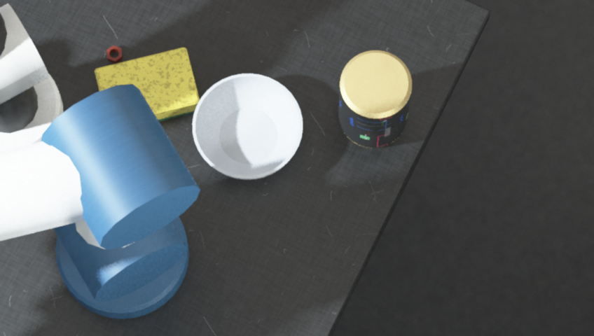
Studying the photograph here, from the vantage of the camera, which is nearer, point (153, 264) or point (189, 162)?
point (153, 264)

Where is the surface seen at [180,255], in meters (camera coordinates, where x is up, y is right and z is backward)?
(-0.087, -0.117, -1.963)

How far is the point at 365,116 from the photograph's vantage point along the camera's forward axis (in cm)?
200.6

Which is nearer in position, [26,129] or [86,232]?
[86,232]

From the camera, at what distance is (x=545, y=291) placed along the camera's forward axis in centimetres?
268.0

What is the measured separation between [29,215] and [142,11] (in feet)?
1.441

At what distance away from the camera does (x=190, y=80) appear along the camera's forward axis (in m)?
2.098

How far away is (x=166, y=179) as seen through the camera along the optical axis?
175.5 centimetres

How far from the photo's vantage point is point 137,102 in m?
1.791

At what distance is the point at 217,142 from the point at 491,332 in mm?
706

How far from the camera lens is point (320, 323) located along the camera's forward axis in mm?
2053

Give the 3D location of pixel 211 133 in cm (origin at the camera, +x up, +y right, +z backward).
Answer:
(3.7, -9.2, -210.2)

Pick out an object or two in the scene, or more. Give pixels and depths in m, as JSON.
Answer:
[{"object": "bowl", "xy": [247, 126], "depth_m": 2.111}, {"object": "can", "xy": [374, 99], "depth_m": 2.007}]

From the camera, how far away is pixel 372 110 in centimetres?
200.4

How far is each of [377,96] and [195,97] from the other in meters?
0.208

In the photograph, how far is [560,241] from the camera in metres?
2.700

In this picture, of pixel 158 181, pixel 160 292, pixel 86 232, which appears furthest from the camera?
pixel 160 292

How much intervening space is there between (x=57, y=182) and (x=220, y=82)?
1.189 feet
